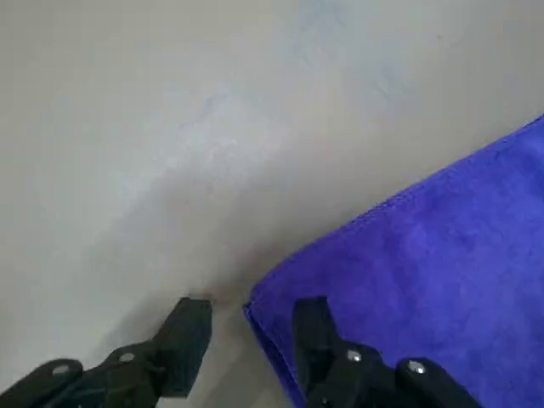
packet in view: No
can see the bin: No
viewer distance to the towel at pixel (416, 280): 19 cm
